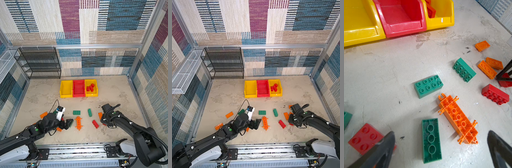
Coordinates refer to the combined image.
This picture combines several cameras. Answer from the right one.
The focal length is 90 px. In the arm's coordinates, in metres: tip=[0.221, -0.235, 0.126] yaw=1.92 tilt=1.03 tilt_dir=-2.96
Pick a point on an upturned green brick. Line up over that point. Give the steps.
Upturned green brick: at (430, 139)
Spot straight below the gripper: (426, 138)
Gap right in the picture ≈ 0.009 m
Gap up in the picture ≈ -0.002 m
Picture right, in the arm's axes = (cos(yaw), sin(yaw)) = (cos(1.92), sin(1.92)) = (-0.342, 0.940)
Picture up, in the arm's axes = (-sin(yaw), cos(yaw)) = (-0.940, -0.342)
Move = gap right × picture right + gap up × picture up = 0.009 × (-0.342, 0.940) + (-0.002) × (-0.940, -0.342) = (-0.001, 0.009) m
Target = tip + move = (0.221, -0.235) + (-0.001, 0.009) = (0.220, -0.226) m
Distance to move = √((-0.001)² + 0.009²) = 0.009 m
Lined up before moving (within 0.02 m)? 0.009 < 0.02, so yes
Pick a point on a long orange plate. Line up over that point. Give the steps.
Long orange plate: at (457, 119)
Spot straight below the gripper: (426, 138)
Gap right in the picture ≈ 0.063 m
Gap up in the picture ≈ 0.033 m
Picture right, in the arm's axes = (cos(yaw), sin(yaw)) = (cos(1.92), sin(1.92)) = (-0.342, 0.940)
Picture up, in the arm's axes = (-sin(yaw), cos(yaw)) = (-0.940, -0.342)
Move = gap right × picture right + gap up × picture up = 0.063 × (-0.342, 0.940) + 0.033 × (-0.940, -0.342) = (-0.053, 0.048) m
Target = tip + move = (0.221, -0.235) + (-0.053, 0.048) = (0.168, -0.187) m
Distance to move = √((-0.053)² + 0.048²) = 0.072 m
Lined up before moving (within 0.02 m)? 0.072 ≥ 0.02, so no
